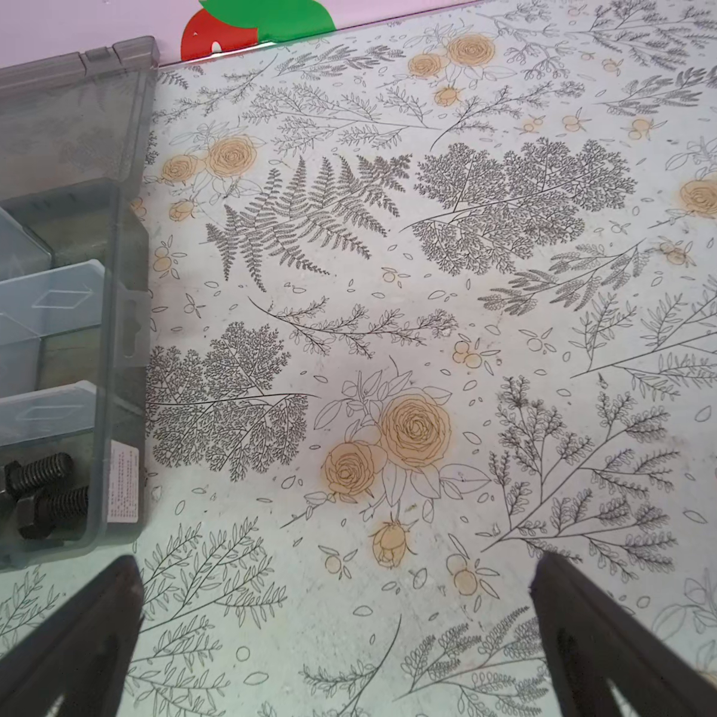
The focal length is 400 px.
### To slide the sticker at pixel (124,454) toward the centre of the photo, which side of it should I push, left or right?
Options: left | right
left

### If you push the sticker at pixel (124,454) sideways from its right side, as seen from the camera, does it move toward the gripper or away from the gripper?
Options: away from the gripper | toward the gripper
away from the gripper

